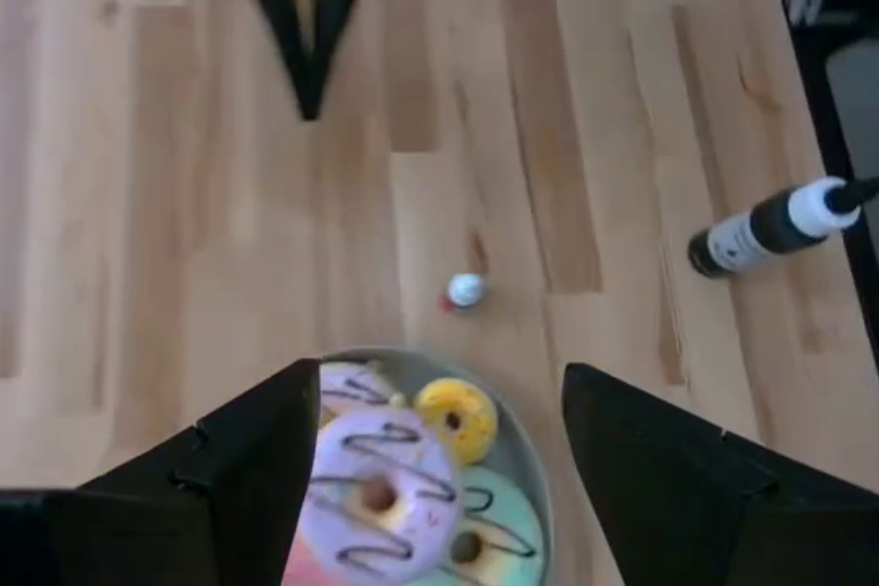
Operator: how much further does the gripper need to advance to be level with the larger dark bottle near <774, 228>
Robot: Approximately 182 millimeters
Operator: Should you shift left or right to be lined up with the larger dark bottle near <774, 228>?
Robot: Right
